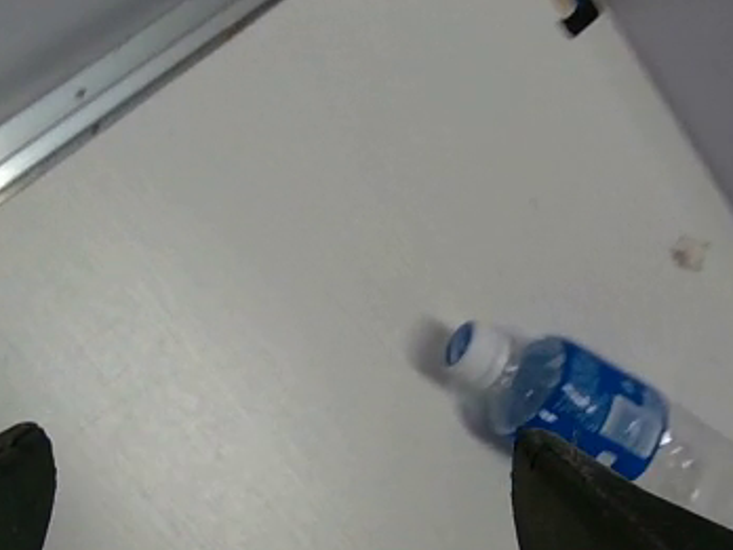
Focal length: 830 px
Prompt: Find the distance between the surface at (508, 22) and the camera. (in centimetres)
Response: 51.4 cm

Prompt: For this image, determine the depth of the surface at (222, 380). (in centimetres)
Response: 39.8 cm

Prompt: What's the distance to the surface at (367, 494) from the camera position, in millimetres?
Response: 424 mm

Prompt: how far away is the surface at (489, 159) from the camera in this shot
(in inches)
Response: 19.4 in

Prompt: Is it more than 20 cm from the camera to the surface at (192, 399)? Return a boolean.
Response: true

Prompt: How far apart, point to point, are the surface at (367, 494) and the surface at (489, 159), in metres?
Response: 0.205 m

